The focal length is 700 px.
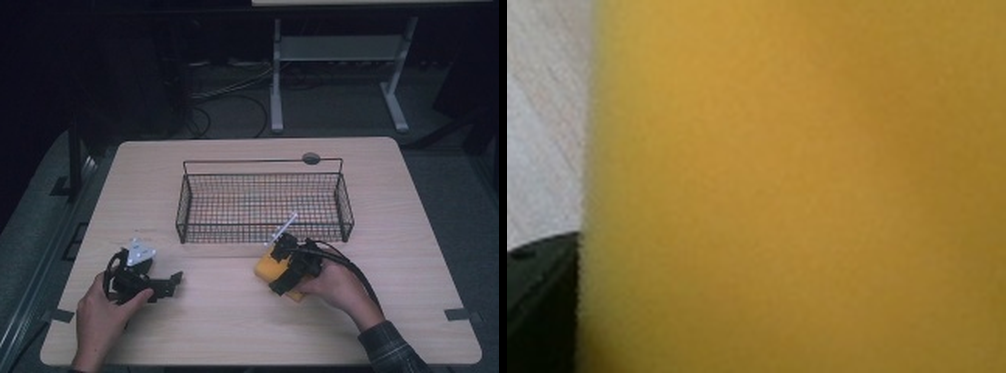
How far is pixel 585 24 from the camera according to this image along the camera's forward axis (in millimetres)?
114

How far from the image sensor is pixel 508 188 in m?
0.112

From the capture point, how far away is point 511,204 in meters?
0.112

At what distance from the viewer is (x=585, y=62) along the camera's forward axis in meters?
0.114

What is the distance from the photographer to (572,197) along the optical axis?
0.365 ft
